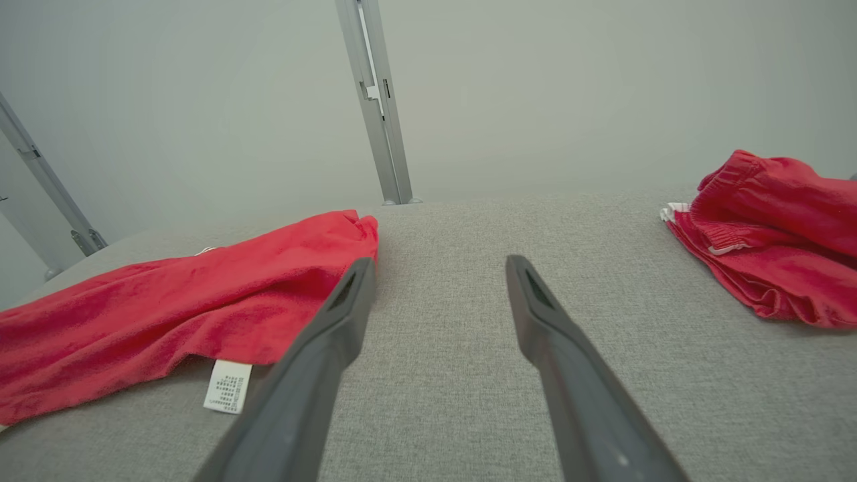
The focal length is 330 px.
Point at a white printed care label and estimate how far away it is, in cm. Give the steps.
Pixel: (230, 375)
Edge pixels: (222, 411), (233, 362)
Size in the image = sqrt((233 - 222)**2 + (411 - 362)**2) = 50 px
Physical size ~ 3.2 cm
Distance = focal length * physical size / size in the image = 330 * 3.2 / 50 = 21.1 cm
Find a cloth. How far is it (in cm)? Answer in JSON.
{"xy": [766, 225], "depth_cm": 24.6}
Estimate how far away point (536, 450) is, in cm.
16.9
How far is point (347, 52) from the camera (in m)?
0.641
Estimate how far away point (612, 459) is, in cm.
5.3
